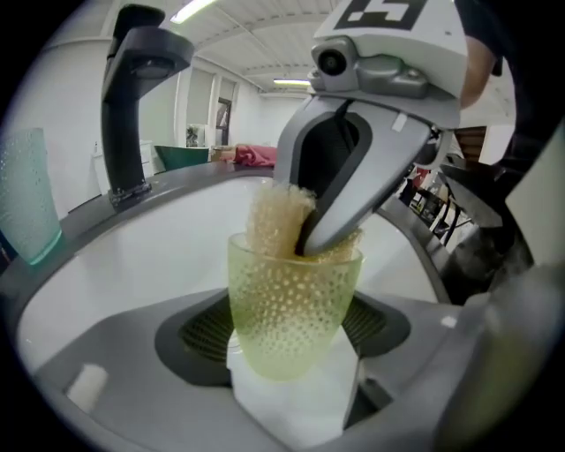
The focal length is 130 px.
- Tell me the distance from the camera to the surface at <273, 161>. Tell me briefly.
- 30.2 cm or so.
- How much distance separates the camera from the surface at <224, 136>? Tell me briefly.
- Estimated at 375.4 cm.
- Estimate depth: the surface at <387, 177>. Tell me briefly.
- 5.5 cm or so.
- Find the distance between the surface at <339, 201> and the camera. Answer in a sentence.
- I'd say 6.6 cm.
- Along the viewing direction, how far away is the surface at <337, 192>? Tell me briefly.
- 6.6 cm or so.
